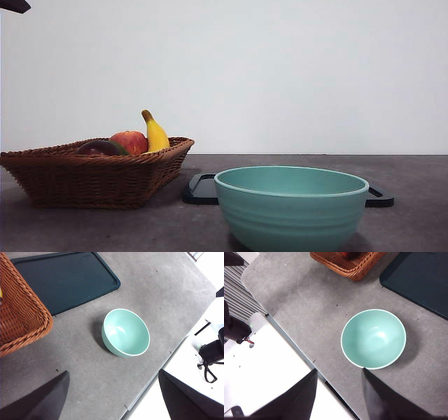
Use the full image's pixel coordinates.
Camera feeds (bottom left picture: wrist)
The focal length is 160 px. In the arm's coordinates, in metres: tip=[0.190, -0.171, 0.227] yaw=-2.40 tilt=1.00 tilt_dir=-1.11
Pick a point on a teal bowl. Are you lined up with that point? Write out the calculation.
Teal bowl: pixel (125, 333)
Where the gripper would land if it went straight down: (69, 412)
Error right in the picture ≈ 0.113 m
Error up in the picture ≈ 0.193 m
Picture right, in the arm's axes = (cos(yaw), sin(yaw)) = (cos(-2.40), sin(-2.40)) = (-0.737, -0.675)
Picture up, in the arm's axes = (-sin(yaw), cos(yaw)) = (0.675, -0.737)
Move = error right · picture right + error up · picture up = 0.113 · (-0.737, -0.675) + 0.193 · (0.675, -0.737) = (0.047, -0.219) m
Goal = tip + move = (0.190, -0.171) + (0.047, -0.219) = (0.237, -0.390) m
Distance to move = √(0.047² + (-0.219)²) = 0.224 m
Lined up (within 0.02 m)? 0.224 ≥ 0.02, so no
